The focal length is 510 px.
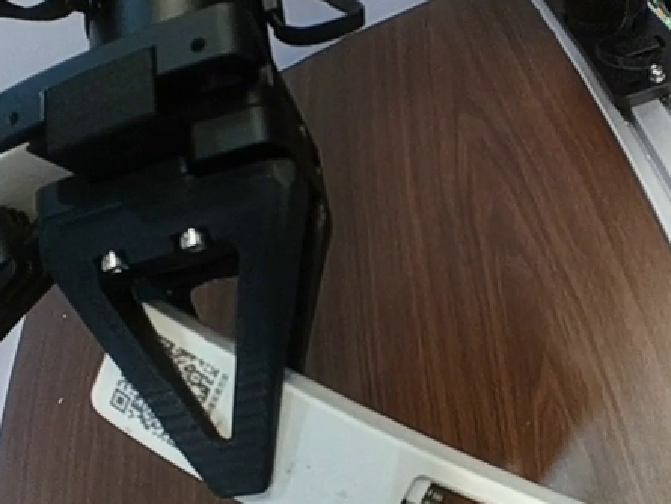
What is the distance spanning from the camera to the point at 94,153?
9.7 centimetres

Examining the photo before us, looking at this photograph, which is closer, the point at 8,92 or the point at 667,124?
the point at 8,92

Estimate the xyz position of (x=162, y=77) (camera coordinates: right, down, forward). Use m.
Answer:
(-0.034, -0.033, 0.091)

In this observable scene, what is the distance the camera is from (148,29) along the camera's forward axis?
9.1 cm

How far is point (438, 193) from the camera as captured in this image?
331 mm

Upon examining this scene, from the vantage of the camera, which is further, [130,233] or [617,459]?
[617,459]

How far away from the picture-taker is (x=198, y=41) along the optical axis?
90mm

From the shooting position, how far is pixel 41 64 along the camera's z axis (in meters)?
0.579

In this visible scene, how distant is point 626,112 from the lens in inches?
11.26

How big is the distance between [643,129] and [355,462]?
276 mm

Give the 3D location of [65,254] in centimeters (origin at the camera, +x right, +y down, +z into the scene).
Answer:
(-6.4, 0.0, 10.9)

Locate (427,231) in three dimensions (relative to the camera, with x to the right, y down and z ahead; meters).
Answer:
(0.059, -0.013, 0.320)

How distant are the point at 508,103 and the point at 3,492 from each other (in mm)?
636

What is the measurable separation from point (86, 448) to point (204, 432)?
366mm

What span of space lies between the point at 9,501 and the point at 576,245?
1.940 ft

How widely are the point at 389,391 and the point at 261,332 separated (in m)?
0.181

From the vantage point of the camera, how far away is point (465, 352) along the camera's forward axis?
0.262 meters

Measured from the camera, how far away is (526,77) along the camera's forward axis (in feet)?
1.136

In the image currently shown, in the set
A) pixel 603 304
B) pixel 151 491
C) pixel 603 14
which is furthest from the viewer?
pixel 151 491

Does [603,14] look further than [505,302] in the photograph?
Yes

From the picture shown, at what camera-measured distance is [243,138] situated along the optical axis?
100 mm

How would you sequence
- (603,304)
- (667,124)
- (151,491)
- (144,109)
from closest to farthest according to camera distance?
(144,109)
(603,304)
(667,124)
(151,491)

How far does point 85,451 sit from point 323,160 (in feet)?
1.088
